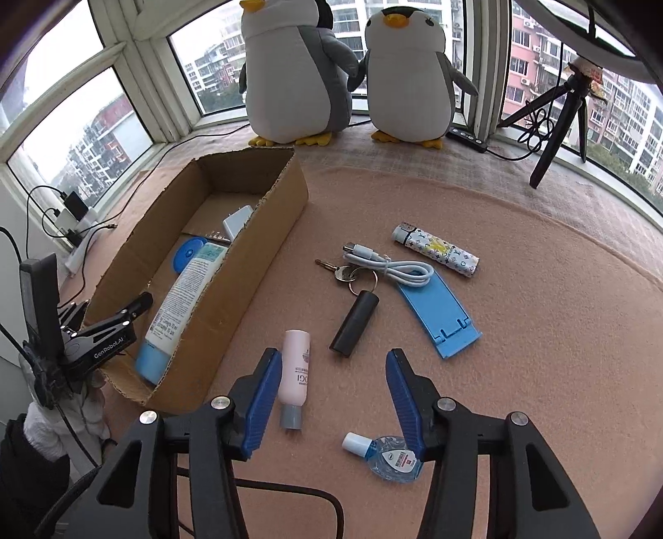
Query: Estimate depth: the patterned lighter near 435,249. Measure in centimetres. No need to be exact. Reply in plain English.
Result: The camera sees the patterned lighter near 435,249 at a depth of 21 centimetres.
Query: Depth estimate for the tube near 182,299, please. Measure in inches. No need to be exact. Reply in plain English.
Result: The camera sees the tube near 182,299 at a depth of 8 inches.
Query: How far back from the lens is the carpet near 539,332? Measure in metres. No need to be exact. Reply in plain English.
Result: The depth of the carpet near 539,332 is 0.16 metres.
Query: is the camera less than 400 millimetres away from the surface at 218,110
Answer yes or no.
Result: no
